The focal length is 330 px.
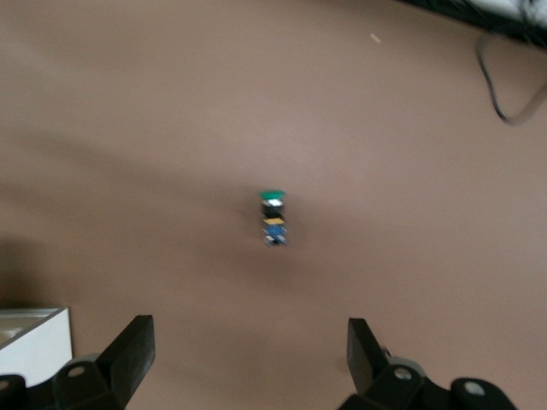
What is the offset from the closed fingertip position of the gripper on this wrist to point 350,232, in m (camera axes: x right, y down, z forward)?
(0.127, -0.019, 0.348)

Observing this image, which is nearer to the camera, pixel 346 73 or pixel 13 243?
pixel 346 73

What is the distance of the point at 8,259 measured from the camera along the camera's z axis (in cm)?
53.0

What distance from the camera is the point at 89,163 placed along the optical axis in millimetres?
508

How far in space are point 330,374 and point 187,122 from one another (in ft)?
1.52

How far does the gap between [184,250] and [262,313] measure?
0.526 feet

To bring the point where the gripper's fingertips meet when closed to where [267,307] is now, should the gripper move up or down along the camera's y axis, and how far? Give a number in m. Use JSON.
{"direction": "down", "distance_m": 0.103}

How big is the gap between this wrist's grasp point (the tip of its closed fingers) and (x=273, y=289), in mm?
370

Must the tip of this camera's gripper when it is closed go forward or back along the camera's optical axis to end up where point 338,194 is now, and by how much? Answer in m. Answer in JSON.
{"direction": "forward", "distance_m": 0.341}

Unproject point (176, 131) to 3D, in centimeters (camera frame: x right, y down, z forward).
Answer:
(-15.0, -11.4, 49.9)

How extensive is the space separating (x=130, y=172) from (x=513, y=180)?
0.58 m

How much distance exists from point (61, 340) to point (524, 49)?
2.691 ft

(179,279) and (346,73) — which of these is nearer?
(346,73)

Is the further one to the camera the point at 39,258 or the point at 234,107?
the point at 39,258

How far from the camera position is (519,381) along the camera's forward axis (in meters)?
0.54

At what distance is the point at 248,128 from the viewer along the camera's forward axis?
1.626 ft

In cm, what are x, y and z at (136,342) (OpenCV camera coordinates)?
(-5.5, 5.4, 13.0)

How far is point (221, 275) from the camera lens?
1.722ft

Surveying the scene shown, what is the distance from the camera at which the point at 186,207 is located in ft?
1.68

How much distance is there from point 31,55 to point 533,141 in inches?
30.00

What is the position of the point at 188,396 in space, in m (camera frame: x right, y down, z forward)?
(-0.147, 0.322, 0.554)

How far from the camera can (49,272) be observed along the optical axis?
0.53 meters

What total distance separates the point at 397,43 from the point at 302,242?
0.32 metres

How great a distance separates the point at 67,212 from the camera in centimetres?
51.8

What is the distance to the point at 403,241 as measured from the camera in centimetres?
51.1
